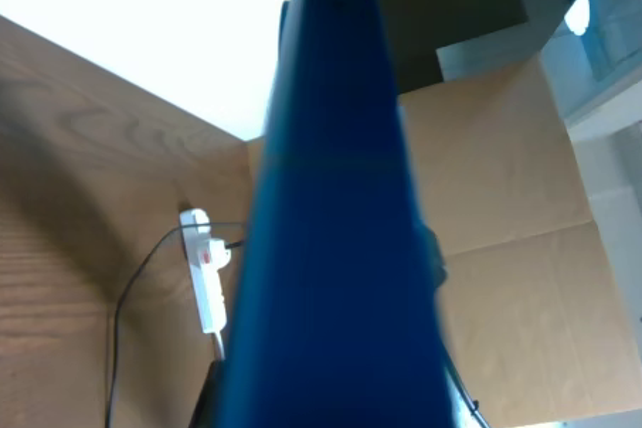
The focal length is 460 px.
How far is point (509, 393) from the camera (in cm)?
102.9
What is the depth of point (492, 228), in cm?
106.6
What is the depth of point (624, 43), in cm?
296.1
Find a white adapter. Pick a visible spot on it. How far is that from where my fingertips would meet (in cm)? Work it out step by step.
Where the fingertips would meet: pixel (319, 343), depth ≈ 9.5 cm
White adapter: pixel (209, 252), depth ≈ 74.1 cm
Ahead = object depth - fingertip depth = 74.1 - 9.5 = 64.6 cm
Right of the fingertips ≈ -18.4 cm
Down from the fingertips ≈ 8.3 cm
Straight-line distance = √(ahead² + right² + down²) = √(64.6² + (-18.4)² + 8.3²) = 67.7 cm
